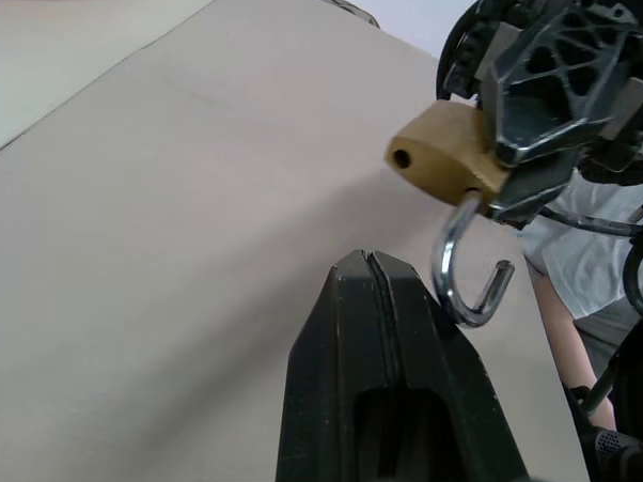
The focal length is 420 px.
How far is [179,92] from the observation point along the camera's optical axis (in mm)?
332

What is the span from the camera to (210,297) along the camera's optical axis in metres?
0.228

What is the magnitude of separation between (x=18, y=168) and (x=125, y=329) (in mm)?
122

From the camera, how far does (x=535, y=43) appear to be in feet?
0.298

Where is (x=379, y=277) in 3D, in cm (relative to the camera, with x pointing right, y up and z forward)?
(1.1, -0.7, 7.8)

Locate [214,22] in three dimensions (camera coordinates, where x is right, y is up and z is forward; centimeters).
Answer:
(-10.8, 22.1, 42.4)

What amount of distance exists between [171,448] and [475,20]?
19.7 centimetres

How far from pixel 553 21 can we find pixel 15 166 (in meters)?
0.270

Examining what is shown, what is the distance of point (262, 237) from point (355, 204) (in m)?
0.085

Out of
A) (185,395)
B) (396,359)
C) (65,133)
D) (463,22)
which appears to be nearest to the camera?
(396,359)

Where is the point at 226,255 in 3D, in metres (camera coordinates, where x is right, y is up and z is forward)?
(-0.055, -0.009, 0.249)

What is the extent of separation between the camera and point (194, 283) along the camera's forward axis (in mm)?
230

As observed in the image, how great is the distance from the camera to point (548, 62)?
9.0 cm

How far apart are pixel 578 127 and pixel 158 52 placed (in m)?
0.361

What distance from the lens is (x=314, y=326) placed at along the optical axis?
0.233 ft

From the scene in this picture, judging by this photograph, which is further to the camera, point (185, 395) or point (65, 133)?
point (65, 133)

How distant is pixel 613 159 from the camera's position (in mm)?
133

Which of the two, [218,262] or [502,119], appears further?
[218,262]

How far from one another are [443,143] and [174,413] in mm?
164

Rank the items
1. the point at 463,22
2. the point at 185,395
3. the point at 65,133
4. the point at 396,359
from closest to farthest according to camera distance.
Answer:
1. the point at 396,359
2. the point at 463,22
3. the point at 185,395
4. the point at 65,133

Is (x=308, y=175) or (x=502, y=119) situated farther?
(x=308, y=175)

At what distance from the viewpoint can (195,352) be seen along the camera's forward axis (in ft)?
0.674

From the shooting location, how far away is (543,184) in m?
0.085
